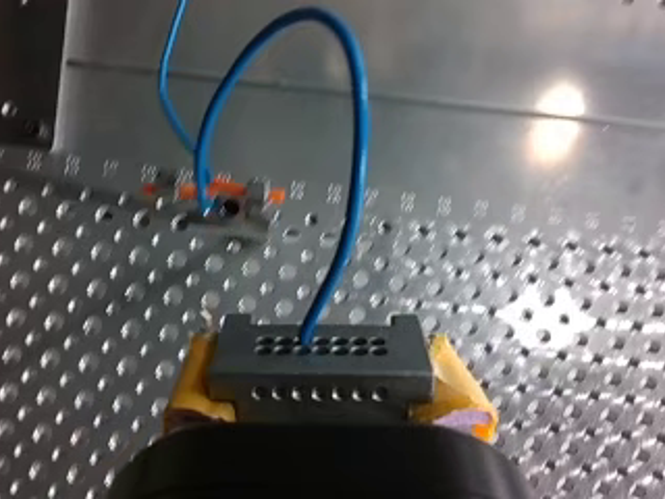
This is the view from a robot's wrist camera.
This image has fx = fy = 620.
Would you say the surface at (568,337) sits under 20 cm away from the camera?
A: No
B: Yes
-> A
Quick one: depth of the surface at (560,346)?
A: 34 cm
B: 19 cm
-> A
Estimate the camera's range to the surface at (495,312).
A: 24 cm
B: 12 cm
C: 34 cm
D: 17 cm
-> C
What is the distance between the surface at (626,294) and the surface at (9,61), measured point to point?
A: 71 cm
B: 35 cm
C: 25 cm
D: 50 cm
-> B
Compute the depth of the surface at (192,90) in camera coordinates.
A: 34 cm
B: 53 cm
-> A
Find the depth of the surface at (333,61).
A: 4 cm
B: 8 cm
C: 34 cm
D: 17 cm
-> C
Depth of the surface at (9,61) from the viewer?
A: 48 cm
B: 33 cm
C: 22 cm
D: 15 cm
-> B
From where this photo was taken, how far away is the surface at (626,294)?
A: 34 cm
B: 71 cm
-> A
